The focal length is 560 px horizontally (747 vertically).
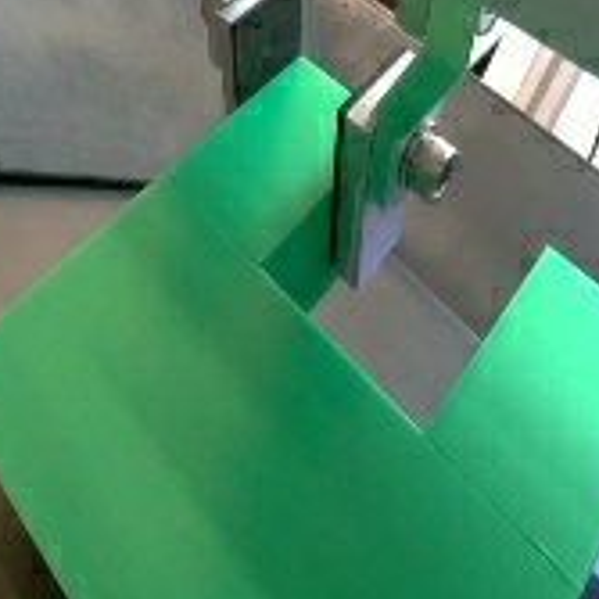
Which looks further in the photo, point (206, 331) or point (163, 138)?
point (163, 138)

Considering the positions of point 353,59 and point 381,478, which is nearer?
point 381,478

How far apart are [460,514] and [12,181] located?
0.942 ft

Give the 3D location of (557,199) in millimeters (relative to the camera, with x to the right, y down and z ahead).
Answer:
(232, -68, 511)

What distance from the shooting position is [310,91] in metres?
0.139

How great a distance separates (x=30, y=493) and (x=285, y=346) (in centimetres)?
4.8

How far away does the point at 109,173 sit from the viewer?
34.7cm

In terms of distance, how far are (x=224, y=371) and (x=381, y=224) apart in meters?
0.052

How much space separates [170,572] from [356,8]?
1.877ft

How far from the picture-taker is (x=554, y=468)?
0.096 meters

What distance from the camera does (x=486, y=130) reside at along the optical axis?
53.7 cm

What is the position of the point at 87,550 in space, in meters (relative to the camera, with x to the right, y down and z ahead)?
(-0.034, 0.030, 0.088)

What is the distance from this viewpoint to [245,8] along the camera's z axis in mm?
128

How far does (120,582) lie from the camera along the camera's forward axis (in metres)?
0.086

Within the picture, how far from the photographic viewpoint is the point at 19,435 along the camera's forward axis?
0.096 meters

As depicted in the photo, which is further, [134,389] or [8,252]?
[8,252]

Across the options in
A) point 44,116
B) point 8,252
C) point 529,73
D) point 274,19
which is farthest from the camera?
point 529,73

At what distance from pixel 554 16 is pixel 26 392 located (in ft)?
0.309

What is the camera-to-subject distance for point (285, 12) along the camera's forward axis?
0.446ft

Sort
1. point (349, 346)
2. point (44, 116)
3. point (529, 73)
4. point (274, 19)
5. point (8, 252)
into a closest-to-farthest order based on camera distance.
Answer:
point (274, 19) → point (8, 252) → point (44, 116) → point (349, 346) → point (529, 73)

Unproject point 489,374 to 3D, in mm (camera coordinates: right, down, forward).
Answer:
(35, 10, 104)

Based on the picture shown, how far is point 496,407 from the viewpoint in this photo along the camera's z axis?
0.101 meters
